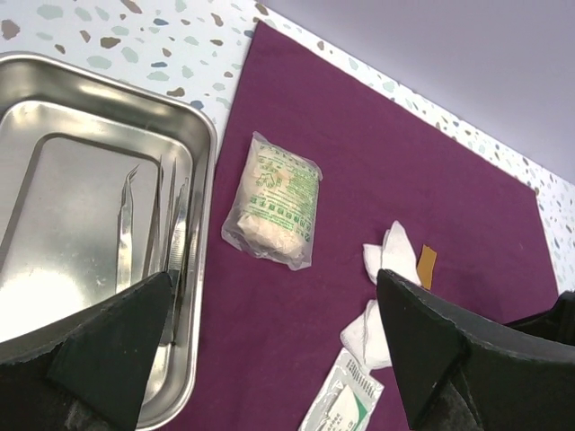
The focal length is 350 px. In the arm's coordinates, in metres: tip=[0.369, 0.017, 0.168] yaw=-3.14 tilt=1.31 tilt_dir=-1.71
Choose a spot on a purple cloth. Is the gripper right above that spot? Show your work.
Purple cloth: at (274, 321)
Going straight down, the gripper lands at: (200, 315)
Offset right in the picture ≈ 0.076 m
Offset up in the picture ≈ 0.007 m
Picture right, in the arm's axes = (cos(yaw), sin(yaw)) = (cos(-3.14), sin(-3.14)) = (-1.000, -0.002)
Picture up, in the arm's axes = (-sin(yaw), cos(yaw)) = (0.002, -1.000)
Move = offset right · picture right + offset up · picture up = 0.076 · (-1.000, -0.002) + 0.007 · (0.002, -1.000) = (-0.076, -0.007) m
New position = tip + move = (0.369, 0.017) + (-0.076, -0.007) = (0.293, 0.010) m
Length of the move = √((-0.076)² + (-0.007)²) = 0.076 m
Lined up (within 0.02 m)? 0.076 ≥ 0.02, so no
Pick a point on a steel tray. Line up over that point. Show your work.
Steel tray: at (78, 127)
Going straight down, the gripper lands at: (200, 315)
Offset right in the picture ≈ -0.107 m
Offset up in the picture ≈ 0.147 m
Picture right, in the arm's axes = (cos(yaw), sin(yaw)) = (cos(-3.14), sin(-3.14)) = (-1.000, -0.002)
Picture up, in the arm's axes = (-sin(yaw), cos(yaw)) = (0.002, -1.000)
Move = offset right · picture right + offset up · picture up = -0.107 · (-1.000, -0.002) + 0.147 · (0.002, -1.000) = (0.107, -0.147) m
New position = tip + move = (0.369, 0.017) + (0.107, -0.147) = (0.476, -0.130) m
Length of the move = √(0.107² + (-0.147)²) = 0.182 m
Lined up already (within 0.02 m)? 0.182 ≥ 0.02, so no
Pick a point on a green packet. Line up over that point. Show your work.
Green packet: at (344, 403)
Going straight down, the gripper lands at: (200, 315)
Offset right in the picture ≈ 0.146 m
Offset up in the picture ≈ -0.059 m
Picture right, in the arm's axes = (cos(yaw), sin(yaw)) = (cos(-3.14), sin(-3.14)) = (-1.000, -0.002)
Picture up, in the arm's axes = (-sin(yaw), cos(yaw)) = (0.002, -1.000)
Move = offset right · picture right + offset up · picture up = 0.146 · (-1.000, -0.002) + (-0.059) · (0.002, -1.000) = (-0.146, 0.059) m
New position = tip + move = (0.369, 0.017) + (-0.146, 0.059) = (0.223, 0.076) m
Length of the move = √((-0.146)² + 0.059²) = 0.157 m
Lined up already (within 0.02 m)? 0.157 ≥ 0.02, so no
